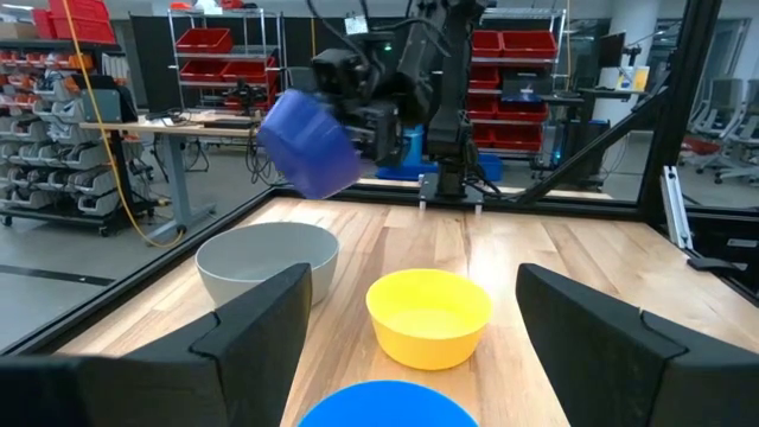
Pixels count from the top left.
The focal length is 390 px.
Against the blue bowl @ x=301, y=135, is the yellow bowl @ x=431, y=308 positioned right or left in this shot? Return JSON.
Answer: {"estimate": "right"}
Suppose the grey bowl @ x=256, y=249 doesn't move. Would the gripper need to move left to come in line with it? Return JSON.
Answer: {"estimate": true}
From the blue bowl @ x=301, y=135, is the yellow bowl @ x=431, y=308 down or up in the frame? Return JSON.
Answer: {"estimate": "down"}
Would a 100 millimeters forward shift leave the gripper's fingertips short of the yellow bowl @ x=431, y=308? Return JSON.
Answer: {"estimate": true}
